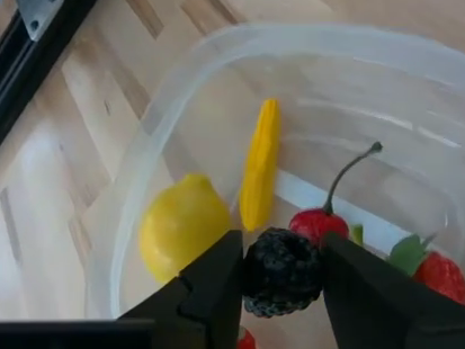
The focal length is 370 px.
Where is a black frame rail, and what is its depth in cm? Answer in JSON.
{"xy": [21, 61], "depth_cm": 32.1}
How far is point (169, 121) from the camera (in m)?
0.23
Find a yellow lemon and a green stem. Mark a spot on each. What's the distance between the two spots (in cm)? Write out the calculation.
Yellow lemon: at (186, 218), depth ≈ 16.5 cm
Green stem: at (376, 146), depth ≈ 16.2 cm
Difference in the image plane ≈ 9.1 cm
Depth difference = 16.5 − 16.2 = 0.3 cm
Distance = √(difference in the image plane² + depth difference²) = √(9.1² + 0.3²) = 9.1 cm
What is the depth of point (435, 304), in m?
0.06
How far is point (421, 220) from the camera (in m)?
0.15
